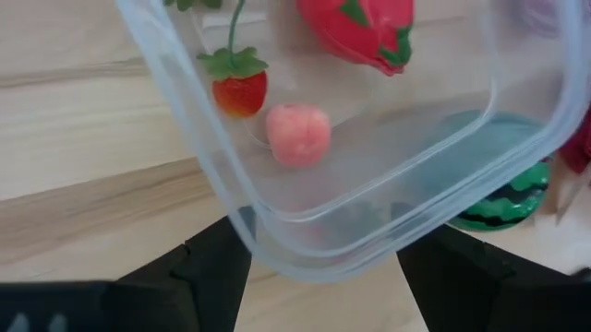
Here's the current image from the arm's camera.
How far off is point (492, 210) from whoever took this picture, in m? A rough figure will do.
0.14

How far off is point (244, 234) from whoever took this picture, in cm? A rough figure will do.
9

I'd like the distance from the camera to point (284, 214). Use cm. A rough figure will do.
15

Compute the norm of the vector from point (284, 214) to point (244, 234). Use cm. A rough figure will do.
6

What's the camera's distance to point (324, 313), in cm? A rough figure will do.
18

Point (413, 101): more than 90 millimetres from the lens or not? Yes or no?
yes

